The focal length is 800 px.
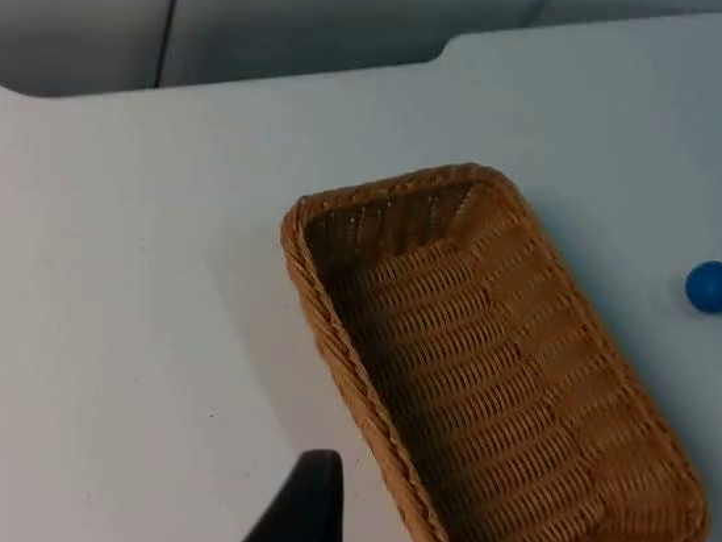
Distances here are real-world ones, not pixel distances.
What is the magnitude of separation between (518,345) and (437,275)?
0.078m

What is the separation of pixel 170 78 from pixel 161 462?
0.362 metres

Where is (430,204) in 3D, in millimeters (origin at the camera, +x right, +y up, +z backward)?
(50, 47, -572)

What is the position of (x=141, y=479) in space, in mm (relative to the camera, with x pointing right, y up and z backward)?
(-123, -117, -459)

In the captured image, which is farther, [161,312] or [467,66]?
[467,66]

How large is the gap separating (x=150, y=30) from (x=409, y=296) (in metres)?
0.297

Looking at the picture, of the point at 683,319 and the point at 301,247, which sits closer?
the point at 301,247

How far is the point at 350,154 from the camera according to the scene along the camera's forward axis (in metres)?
0.647

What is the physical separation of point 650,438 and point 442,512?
141 mm

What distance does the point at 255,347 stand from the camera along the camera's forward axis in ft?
1.725

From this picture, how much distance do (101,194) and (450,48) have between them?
1.200 ft

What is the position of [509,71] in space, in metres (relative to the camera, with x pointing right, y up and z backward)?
(0.142, 0.190, -0.768)

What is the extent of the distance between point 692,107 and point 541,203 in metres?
0.261

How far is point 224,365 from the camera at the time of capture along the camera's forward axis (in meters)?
0.513

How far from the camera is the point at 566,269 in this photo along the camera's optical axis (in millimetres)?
561

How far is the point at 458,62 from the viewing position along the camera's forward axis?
75.2 centimetres

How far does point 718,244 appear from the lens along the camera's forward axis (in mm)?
729

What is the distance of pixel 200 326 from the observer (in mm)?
522

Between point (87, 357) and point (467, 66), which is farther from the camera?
point (467, 66)

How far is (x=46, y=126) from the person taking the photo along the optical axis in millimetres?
570

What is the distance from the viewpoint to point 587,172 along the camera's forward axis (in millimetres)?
725
